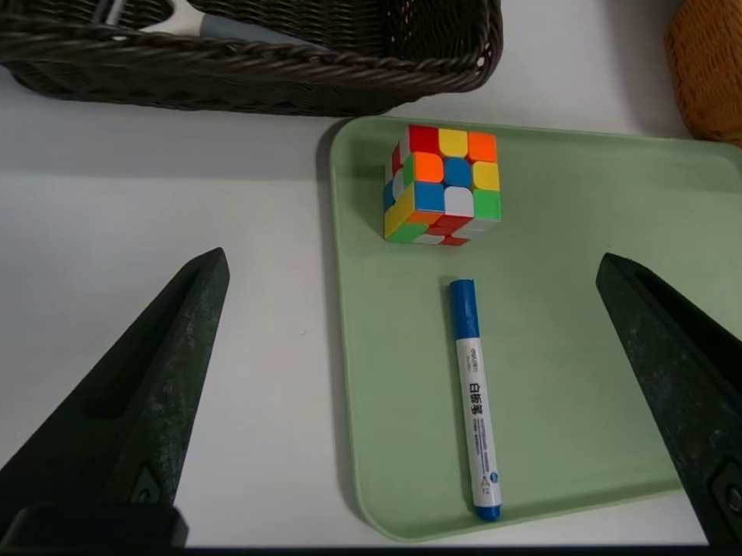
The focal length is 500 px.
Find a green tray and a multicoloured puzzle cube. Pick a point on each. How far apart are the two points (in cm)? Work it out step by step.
Green tray: at (656, 201), depth ≈ 40.4 cm
Multicoloured puzzle cube: at (444, 176), depth ≈ 28.8 cm
Offset across the image ≈ 19.1 cm
Depth offset = 40.4 - 28.8 = 11.6 cm
Distance = √(offset across the image² + depth offset²) = √(19.1² + 11.6²) = 22.3 cm
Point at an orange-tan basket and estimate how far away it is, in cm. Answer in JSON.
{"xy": [735, 109], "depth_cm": 37.9}
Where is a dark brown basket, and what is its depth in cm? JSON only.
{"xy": [413, 47], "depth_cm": 33.4}
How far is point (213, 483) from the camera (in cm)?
26.9
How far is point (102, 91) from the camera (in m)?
0.284
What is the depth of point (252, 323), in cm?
29.6
